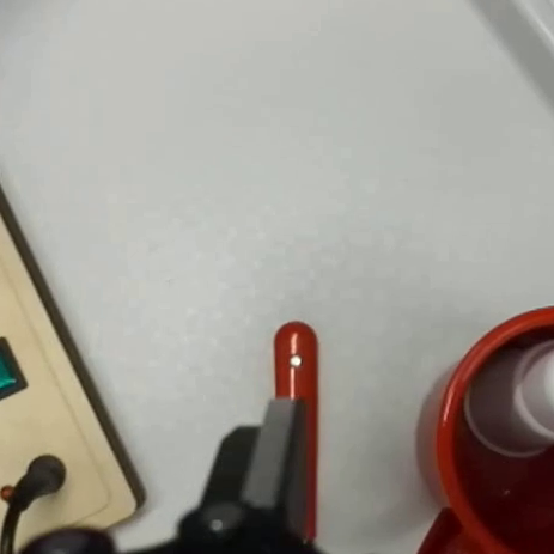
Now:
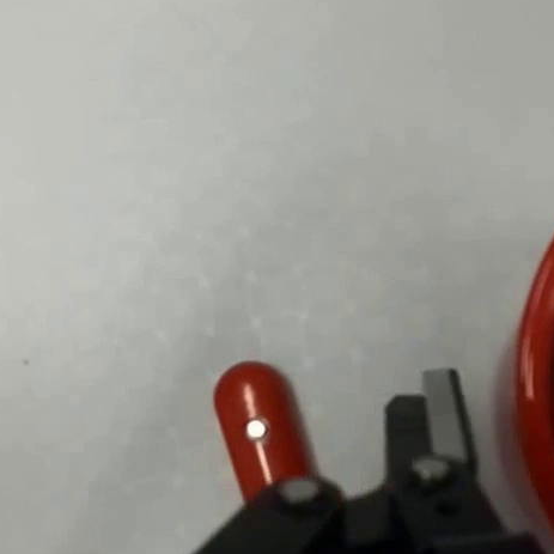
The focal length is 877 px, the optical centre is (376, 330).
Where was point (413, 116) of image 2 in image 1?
[430, 213]
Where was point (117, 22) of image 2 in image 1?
[278, 102]
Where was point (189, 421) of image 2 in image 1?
[255, 344]
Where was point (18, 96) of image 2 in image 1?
[207, 126]
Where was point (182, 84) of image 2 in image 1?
[305, 151]
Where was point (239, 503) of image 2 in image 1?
[270, 398]
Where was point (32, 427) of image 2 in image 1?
[164, 321]
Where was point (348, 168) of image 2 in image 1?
[385, 230]
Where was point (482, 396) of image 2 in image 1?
[421, 380]
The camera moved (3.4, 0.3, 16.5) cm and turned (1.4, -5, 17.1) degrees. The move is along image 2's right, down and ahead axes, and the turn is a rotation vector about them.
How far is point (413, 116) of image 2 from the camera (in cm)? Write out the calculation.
Same point in image 1: (430, 213)
Lens distortion: small
Without the rotation = (430, 213) rotated by (-1.4, 5, -17.1) degrees = (472, 212)
Shift in y = 212 − 116 = 96 px
Pixels from centre = 212 − 330 = -118 px
Depth = (focal length × move down − pixels from centre × move ahead) / shift = (877 × 0.3 − (-118) × 16.5) / 96 = (263.1 − (-1947)) / 96 = 2210.1 / 96 = 23.0 cm
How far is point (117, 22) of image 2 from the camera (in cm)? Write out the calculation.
Same point in image 1: (278, 102)
Lens distortion: small
Without the rotation = (278, 102) rotated by (-1.4, 5, -17.1) degrees = (296, 153)
Shift in x = 296 − 117 = 179 px
Pixels from centre = 296 − 376 = -80 px
Depth = (focal length × move right − pixels from centre × move ahead) / shift = (877 × 3.4 − (-80) × 16.5) / 179 = (2981.8 − (-1320)) / 179 = 4301.8 / 179 = 24.0 cm
